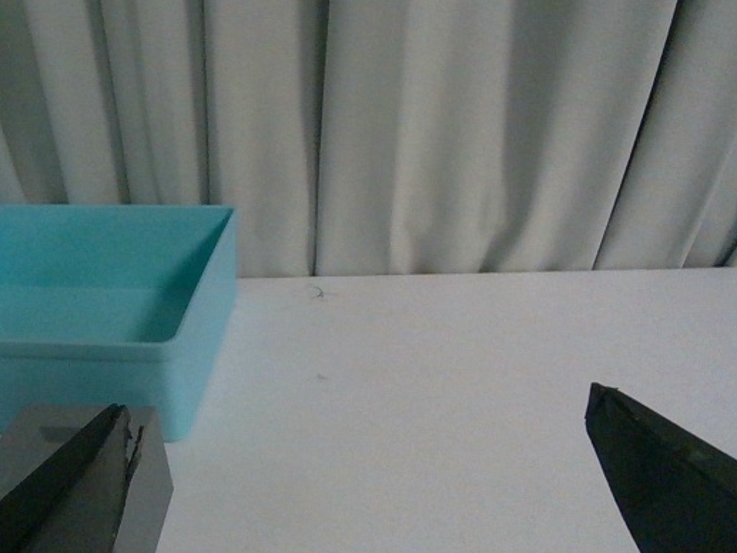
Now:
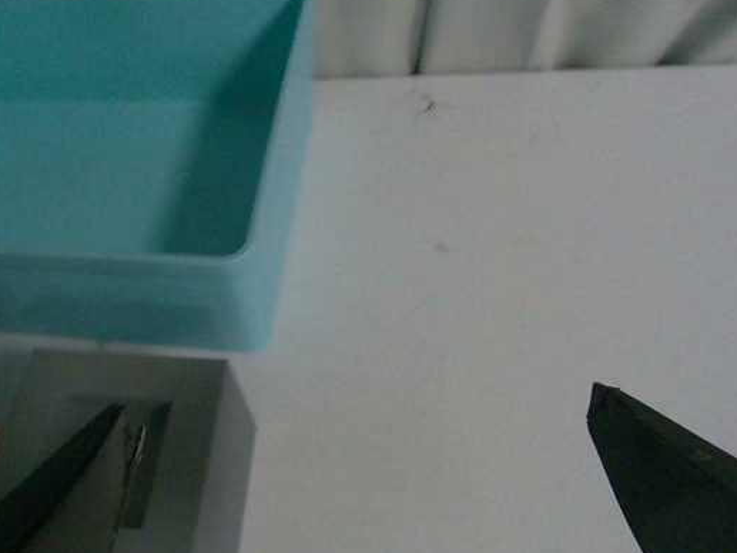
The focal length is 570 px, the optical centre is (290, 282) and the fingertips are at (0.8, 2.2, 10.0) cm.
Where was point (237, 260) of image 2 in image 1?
[171, 343]
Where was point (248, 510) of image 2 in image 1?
[161, 544]
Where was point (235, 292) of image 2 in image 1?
[167, 374]
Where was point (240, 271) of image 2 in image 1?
[172, 354]
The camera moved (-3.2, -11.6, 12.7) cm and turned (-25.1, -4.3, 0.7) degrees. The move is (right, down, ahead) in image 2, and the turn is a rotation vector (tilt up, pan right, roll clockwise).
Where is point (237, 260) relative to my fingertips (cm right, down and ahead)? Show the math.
In image 1: (171, 343)
Lens distortion: small
With the camera's turn undone = (171, 343) rotated by (25.1, 4.3, -0.7) degrees = (210, 88)
Shift in y = 88 - 260 = -172 px
Pixels from centre = 88 - 282 = -194 px
Depth = (focal length * move down - pixels from centre * move ahead) / shift = (570 * (-11.6) - (-194) * 12.7) / (-172) = (-6612 - (-2463.8)) / (-172) = -4148.2 / (-172) = 24.1 cm
Right of the camera = (x - centre x) * depth / focal length = (237 - 290) * 24.1 / 570 = -2.2 cm
Down from the camera = (y - centre y) * depth / focal length = (260 - 282) * 24.1 / 570 = -0.9 cm
From the fingertips = (right, down, depth) - fingertips = (-2.2, -0.9, 24.1) - (0.8, 2.2, 10.0) = (-3.0, -3.1, 14.1) cm
Between the fingers? no
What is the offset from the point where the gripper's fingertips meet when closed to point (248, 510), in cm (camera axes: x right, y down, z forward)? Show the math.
In image 1: (161, 544)
Lens distortion: small
With the camera's turn undone = (161, 544) rotated by (25.1, 4.3, -0.7) degrees = (217, 277)
Shift in y = 277 - 510 = -233 px
Pixels from centre = 277 - 282 = -5 px
Depth = (focal length * move down - pixels from centre * move ahead) / shift = (570 * (-11.6) - (-5) * 12.7) / (-233) = (-6612 - (-63.5)) / (-233) = -6548.5 / (-233) = 28.1 cm
Right of the camera ~ -2.1 cm
Down from the camera ~ 11.4 cm
From the fingertips = (right, down, depth) - fingertips = (-2.1, 11.4, 28.1) - (0.8, 2.2, 10.0) = (-2.9, 9.2, 18.1) cm
Between the fingers? no
